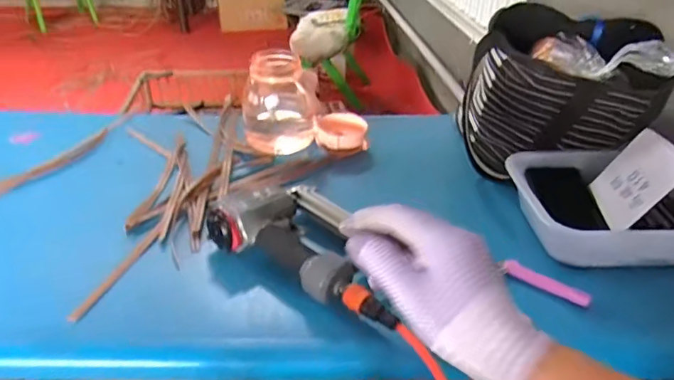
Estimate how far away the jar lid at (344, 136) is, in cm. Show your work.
Edges: (314, 131), (367, 131)
Real span ≈ 9.0 cm
Apparent span = 367 - 314 = 53 px
Focal length ≈ 510 px
Distance = focal length * real span / apparent span = 510 * 9.0 / 53 = 86.6 cm
